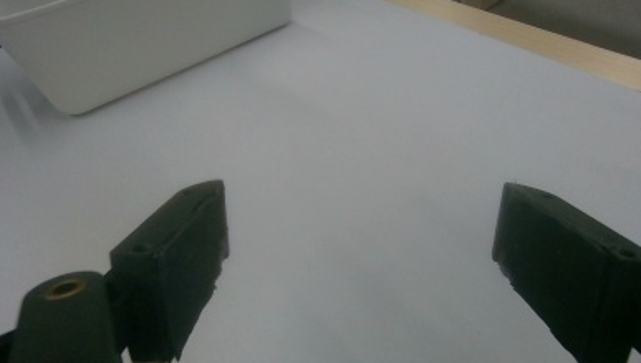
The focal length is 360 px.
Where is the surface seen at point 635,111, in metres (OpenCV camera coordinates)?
(0.246, -0.054, 0.274)

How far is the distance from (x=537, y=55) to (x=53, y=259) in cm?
42.8

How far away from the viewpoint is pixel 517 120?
27.9 centimetres

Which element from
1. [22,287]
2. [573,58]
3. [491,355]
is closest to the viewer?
[491,355]

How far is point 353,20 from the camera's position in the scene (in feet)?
1.346

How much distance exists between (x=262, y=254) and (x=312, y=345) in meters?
0.063

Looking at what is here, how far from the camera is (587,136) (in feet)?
0.855

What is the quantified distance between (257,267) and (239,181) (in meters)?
0.073

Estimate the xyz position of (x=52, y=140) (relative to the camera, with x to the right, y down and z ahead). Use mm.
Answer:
(-231, -36, 311)

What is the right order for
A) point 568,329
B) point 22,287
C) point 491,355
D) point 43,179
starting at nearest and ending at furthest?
point 568,329
point 491,355
point 22,287
point 43,179

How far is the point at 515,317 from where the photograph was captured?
0.184m

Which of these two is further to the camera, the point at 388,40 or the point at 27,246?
the point at 388,40

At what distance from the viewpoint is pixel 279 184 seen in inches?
10.19

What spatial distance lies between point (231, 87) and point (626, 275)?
13.05 inches

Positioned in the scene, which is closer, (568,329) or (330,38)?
(568,329)

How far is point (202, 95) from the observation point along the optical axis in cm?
33.7

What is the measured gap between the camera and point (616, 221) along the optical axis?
213mm

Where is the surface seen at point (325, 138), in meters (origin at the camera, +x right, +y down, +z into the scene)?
(0.004, -0.034, 0.287)

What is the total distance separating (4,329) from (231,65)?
272mm

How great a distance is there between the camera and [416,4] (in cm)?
47.6

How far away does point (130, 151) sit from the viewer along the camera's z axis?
0.294 m

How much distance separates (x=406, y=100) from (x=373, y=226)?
13.3 centimetres

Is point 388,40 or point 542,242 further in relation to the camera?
point 388,40
